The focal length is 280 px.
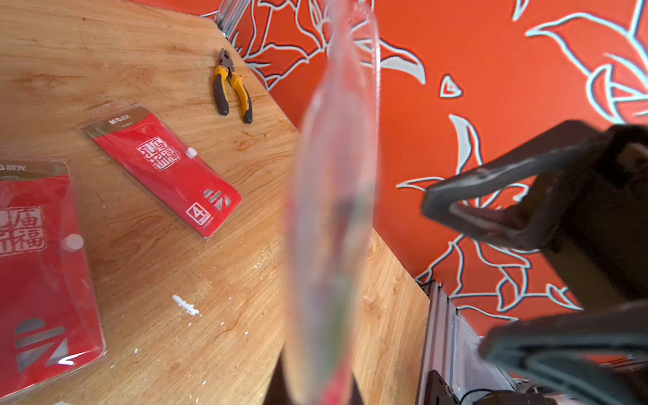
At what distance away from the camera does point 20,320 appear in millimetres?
181

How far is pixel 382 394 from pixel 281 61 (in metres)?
0.606

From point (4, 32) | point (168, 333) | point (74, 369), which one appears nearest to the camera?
point (74, 369)

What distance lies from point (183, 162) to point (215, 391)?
22.7 centimetres

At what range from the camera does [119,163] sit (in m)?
0.286

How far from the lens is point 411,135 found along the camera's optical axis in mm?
570

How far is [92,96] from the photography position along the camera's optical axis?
305mm

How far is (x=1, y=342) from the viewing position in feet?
0.561

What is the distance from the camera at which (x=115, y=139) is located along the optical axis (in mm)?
292

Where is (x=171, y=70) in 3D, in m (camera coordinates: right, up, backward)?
(-0.231, 0.187, -0.412)

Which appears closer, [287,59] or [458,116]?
[458,116]

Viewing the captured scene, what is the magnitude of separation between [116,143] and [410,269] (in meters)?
0.596

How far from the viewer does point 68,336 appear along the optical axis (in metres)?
0.192

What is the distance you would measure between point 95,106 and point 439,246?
0.621m

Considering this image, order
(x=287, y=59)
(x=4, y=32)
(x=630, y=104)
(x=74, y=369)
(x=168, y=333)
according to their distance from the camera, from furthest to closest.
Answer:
1. (x=287, y=59)
2. (x=630, y=104)
3. (x=4, y=32)
4. (x=168, y=333)
5. (x=74, y=369)

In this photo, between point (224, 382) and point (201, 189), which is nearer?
point (224, 382)

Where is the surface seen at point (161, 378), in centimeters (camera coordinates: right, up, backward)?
(-12.9, -13.0, -22.5)

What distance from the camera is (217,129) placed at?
417 millimetres

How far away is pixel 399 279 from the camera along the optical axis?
0.546 m

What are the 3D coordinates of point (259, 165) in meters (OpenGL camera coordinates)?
(-0.102, 0.055, -0.442)

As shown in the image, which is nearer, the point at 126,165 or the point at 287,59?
the point at 126,165

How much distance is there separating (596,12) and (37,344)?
0.710 metres

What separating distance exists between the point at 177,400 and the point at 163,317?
6.2 centimetres
